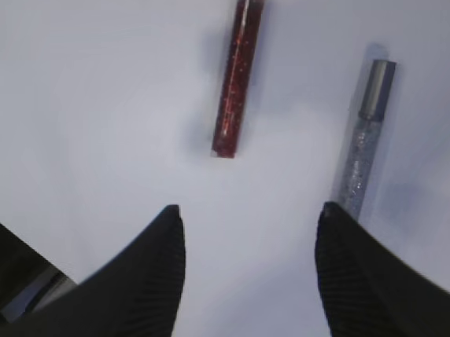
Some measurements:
* **end effector to the silver glitter glue pen axial:** 9.3 centimetres
* **the silver glitter glue pen left or right of hand:** right
